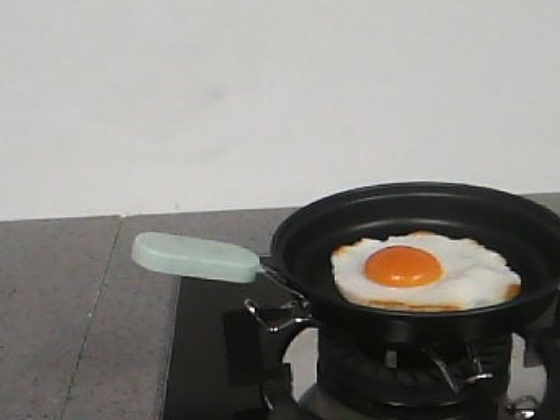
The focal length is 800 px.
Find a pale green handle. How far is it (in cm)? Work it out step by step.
Position in the image: (164, 252)
Edges: (132, 249), (260, 267)
Span in pixels = √((260 - 132)² + (267 - 249)²) = 129 px
Actual span ≈ 6.4 cm
Distance = focal length · actual span / span in pixels = 800 · 6.4 / 129 = 39.7 cm
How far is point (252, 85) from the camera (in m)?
0.654
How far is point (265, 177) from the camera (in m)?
0.699
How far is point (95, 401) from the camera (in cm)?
48.3
